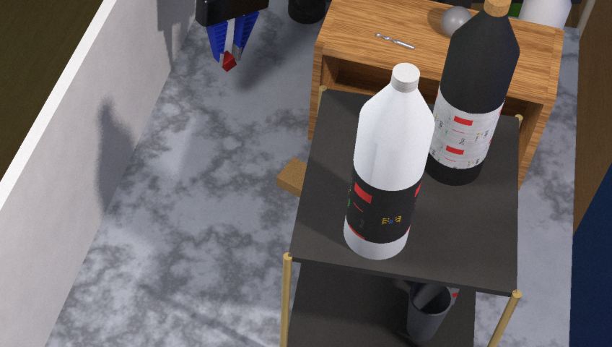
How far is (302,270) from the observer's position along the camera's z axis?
1.475 meters

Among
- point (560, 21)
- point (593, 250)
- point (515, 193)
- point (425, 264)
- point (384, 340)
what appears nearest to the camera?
point (425, 264)

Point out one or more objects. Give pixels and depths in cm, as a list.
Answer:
- cube (228,61): 159.4 cm

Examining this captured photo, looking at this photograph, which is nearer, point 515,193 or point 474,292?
point 515,193

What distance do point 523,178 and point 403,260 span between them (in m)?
0.540

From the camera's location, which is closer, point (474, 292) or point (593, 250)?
point (474, 292)

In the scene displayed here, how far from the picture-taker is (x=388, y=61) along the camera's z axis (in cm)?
145.8

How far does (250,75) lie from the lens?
5.824 ft

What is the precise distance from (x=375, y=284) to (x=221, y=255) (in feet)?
0.906

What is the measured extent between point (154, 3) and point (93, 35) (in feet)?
0.904

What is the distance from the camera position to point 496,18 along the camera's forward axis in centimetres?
100.7

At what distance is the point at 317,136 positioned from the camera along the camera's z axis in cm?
126.6

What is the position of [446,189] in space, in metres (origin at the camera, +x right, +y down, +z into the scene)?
(0.202, 0.023, 1.216)

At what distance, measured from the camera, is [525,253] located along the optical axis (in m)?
1.531

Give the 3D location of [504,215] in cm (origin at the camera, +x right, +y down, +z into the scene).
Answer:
(27.9, 6.0, 119.2)

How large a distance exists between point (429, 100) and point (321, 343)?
592 mm

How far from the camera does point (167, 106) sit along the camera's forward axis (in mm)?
1711

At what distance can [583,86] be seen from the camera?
10.137 feet
